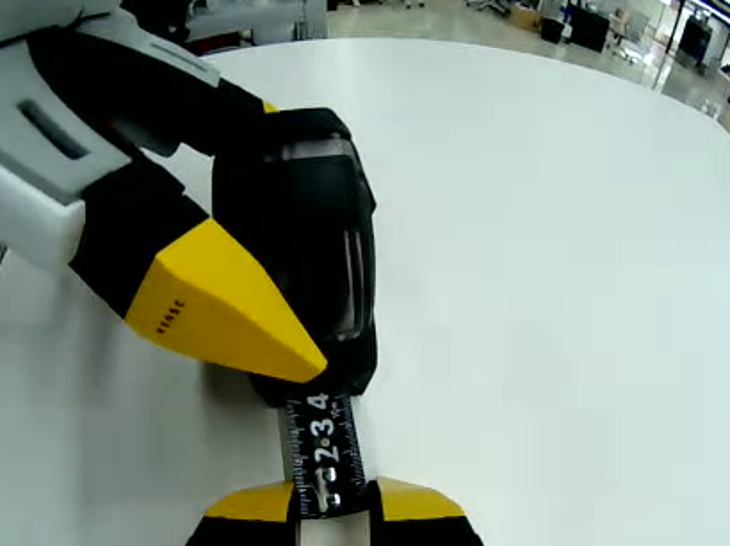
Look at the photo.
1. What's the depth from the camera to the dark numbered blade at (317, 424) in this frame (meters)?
Its depth is about 0.12 m.
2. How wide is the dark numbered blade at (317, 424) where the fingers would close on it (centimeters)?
About 2 cm.
